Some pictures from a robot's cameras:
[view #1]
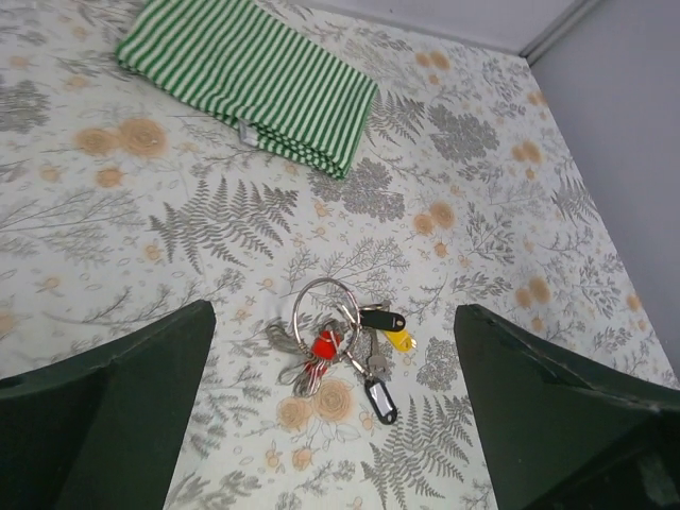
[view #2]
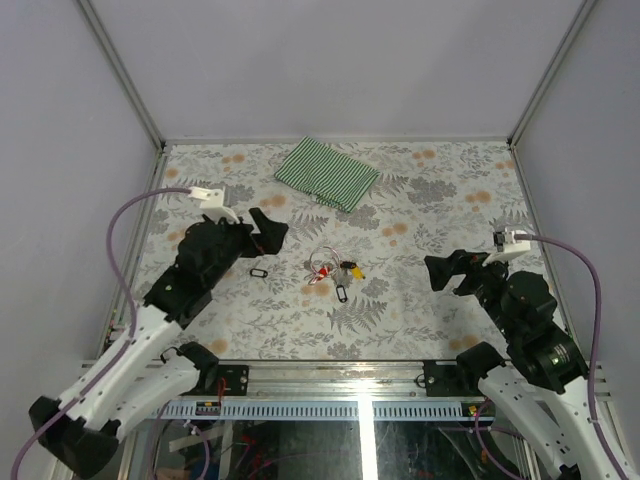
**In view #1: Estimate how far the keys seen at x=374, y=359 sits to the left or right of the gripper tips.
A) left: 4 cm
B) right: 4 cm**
B) right: 4 cm

